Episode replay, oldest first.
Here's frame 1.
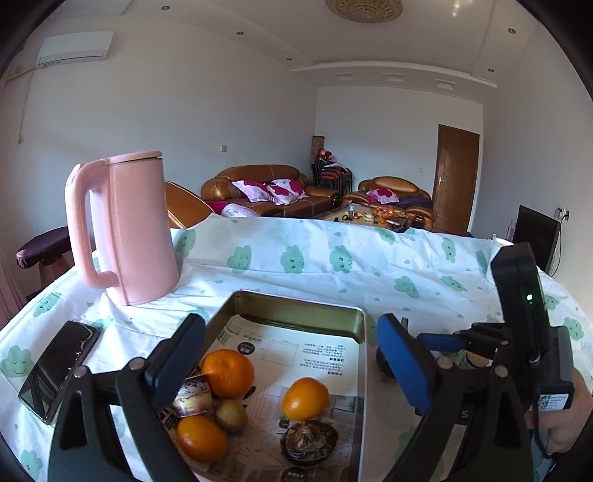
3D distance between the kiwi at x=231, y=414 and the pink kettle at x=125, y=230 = 0.26 m.
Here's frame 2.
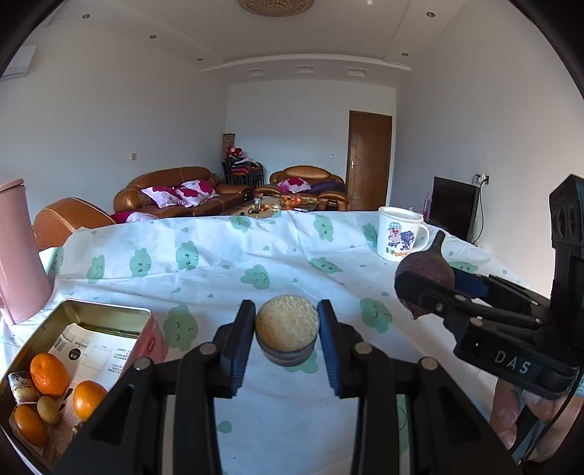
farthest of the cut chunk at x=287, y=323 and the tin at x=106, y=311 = The tin.
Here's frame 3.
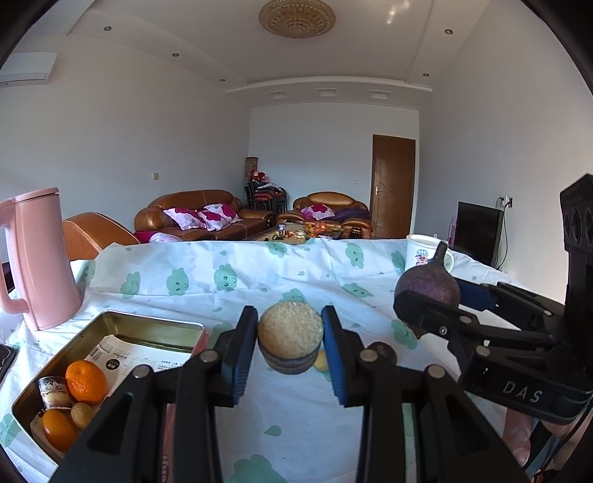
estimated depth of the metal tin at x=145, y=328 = 0.21 m.
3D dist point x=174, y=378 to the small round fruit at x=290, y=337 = 0.06 m.
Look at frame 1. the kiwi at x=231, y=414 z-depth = 0.13 m.
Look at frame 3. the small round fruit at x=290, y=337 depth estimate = 0.10 m.
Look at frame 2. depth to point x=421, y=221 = 0.39 m.
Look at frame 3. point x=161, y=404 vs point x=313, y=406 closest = Point x=161, y=404.
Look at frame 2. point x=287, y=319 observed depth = 0.11 m.
